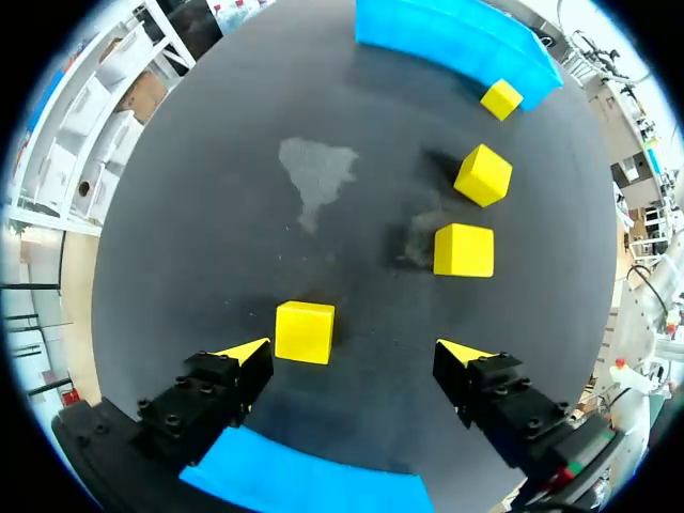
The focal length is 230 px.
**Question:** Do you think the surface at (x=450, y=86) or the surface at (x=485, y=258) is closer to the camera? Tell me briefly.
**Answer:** The surface at (x=485, y=258), it seems.

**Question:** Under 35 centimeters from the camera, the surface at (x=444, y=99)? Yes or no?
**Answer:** yes

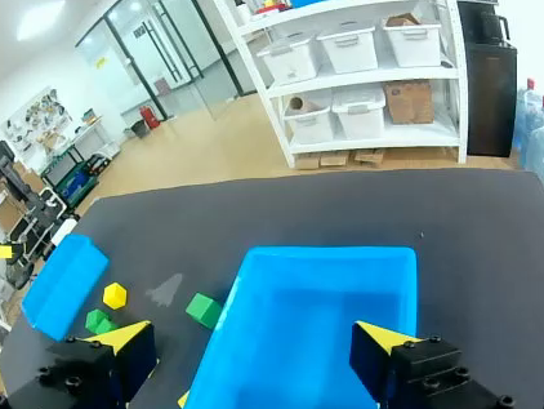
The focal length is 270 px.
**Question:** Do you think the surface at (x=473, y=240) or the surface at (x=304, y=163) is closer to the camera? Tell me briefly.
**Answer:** The surface at (x=473, y=240), it seems.

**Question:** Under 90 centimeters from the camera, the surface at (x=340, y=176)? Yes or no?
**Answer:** yes

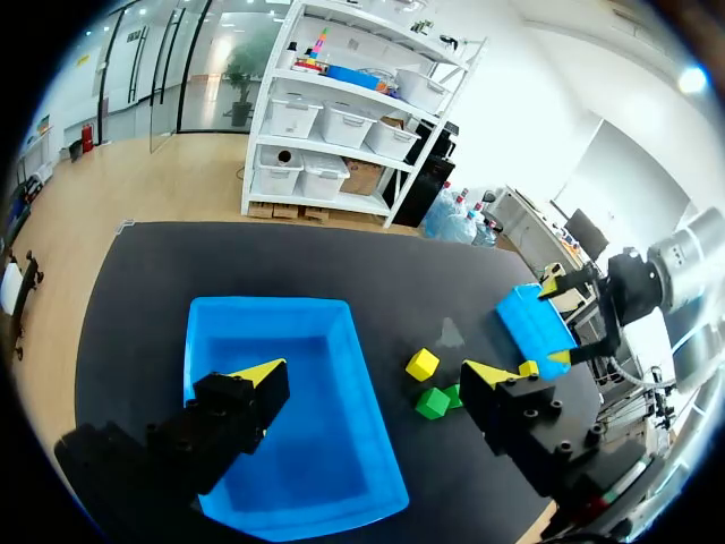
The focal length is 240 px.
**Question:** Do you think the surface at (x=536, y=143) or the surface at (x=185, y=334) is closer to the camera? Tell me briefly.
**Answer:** The surface at (x=185, y=334), it seems.

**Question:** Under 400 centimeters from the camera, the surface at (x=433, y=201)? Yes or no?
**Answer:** yes

